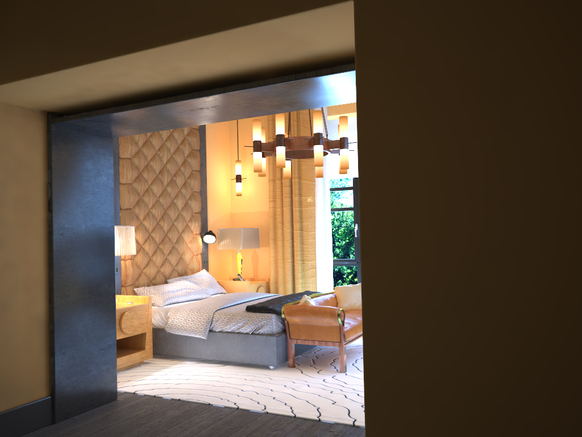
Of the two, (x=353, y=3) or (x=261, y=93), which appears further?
(x=261, y=93)

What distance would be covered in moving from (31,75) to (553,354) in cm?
291

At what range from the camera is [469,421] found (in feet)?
5.91

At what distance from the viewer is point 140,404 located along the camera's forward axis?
3.92 metres

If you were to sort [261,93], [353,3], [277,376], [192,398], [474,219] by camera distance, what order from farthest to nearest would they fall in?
[277,376], [192,398], [261,93], [353,3], [474,219]

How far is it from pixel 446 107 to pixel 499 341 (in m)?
0.85

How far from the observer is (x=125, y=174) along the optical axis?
5.79 m

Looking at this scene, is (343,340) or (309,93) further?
(343,340)

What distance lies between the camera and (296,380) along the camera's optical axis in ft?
14.6

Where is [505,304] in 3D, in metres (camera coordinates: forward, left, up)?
(1.75, -0.75, -0.26)

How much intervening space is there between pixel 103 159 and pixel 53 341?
4.68ft

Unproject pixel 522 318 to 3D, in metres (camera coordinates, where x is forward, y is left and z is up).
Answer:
(1.73, -0.79, -0.31)

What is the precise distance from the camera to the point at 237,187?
760 cm

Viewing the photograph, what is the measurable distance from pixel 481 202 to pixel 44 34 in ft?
8.16

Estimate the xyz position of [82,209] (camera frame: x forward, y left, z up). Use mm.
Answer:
(3793, 1572, 150)

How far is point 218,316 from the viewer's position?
5.11m

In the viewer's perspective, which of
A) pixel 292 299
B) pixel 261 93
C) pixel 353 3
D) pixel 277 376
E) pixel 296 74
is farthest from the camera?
pixel 292 299

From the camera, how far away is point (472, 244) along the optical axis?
5.91 ft

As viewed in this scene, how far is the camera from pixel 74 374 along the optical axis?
368 cm

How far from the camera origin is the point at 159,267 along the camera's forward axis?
631 centimetres

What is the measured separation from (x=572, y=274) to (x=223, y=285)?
230 inches

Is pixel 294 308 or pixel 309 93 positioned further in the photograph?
pixel 294 308

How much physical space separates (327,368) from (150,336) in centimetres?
186
